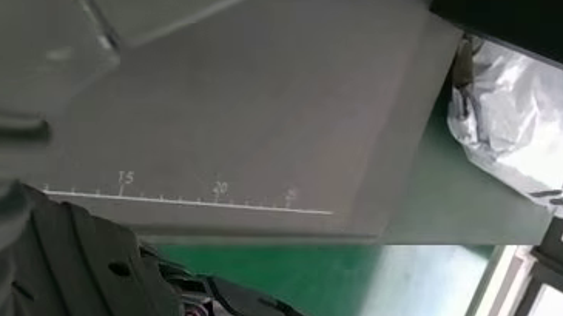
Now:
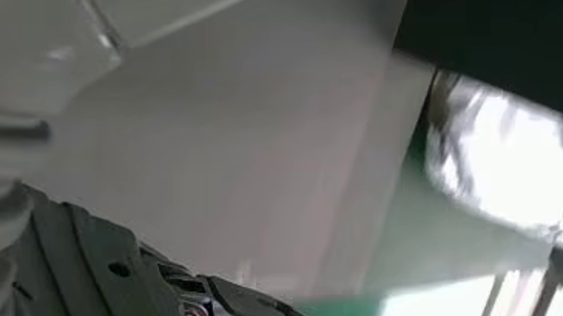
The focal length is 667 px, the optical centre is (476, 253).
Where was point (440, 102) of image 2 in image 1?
[466, 61]
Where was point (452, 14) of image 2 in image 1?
out of view
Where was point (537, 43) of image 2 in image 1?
[562, 7]
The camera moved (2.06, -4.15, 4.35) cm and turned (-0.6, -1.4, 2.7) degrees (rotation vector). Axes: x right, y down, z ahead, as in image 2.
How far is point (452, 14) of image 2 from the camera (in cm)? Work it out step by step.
Same point in image 1: out of view, so can't triangulate
Depth ≈ 34.5 cm
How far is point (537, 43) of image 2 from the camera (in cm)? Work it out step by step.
Same point in image 1: (562, 7)
Lens distortion: small
Corrected for the turn = (562, 7) rotated by (0.6, 1.4, -2.7) degrees = (567, -6)
Shift in y = -6 - 43 = -49 px
Pixels from centre = -6 - 253 = -259 px
Depth = (focal length × move down - pixels from centre × move ahead) / shift = (667 × (-4.15) - (-259) × 4.35) / (-49) = (-2768.05 - (-1126.65)) / (-49) = -1641.4 / (-49) = 33.5 cm
